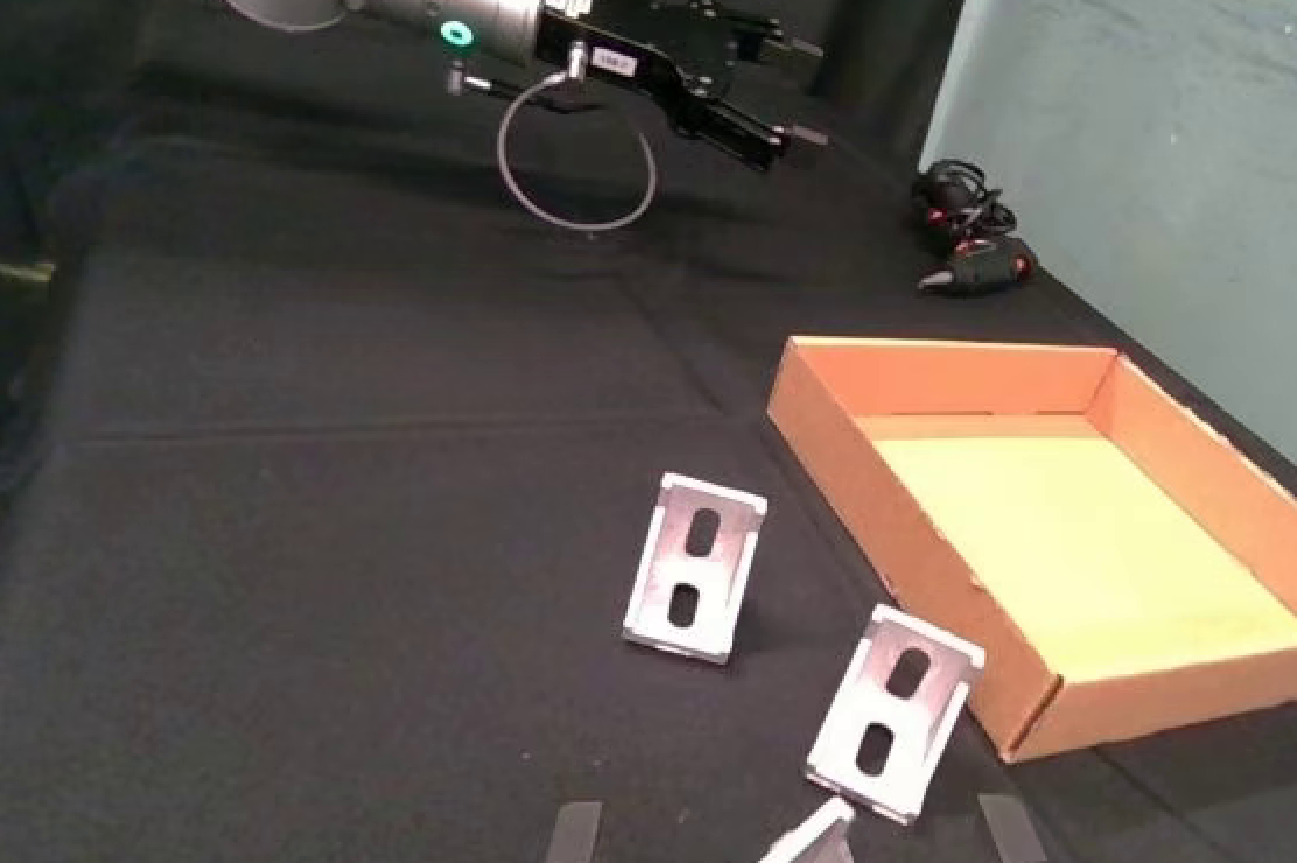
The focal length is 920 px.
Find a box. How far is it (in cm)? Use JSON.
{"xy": [1076, 530], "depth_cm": 41.8}
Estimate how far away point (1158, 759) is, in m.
0.315
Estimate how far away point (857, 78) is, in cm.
105.6
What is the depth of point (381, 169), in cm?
53.1
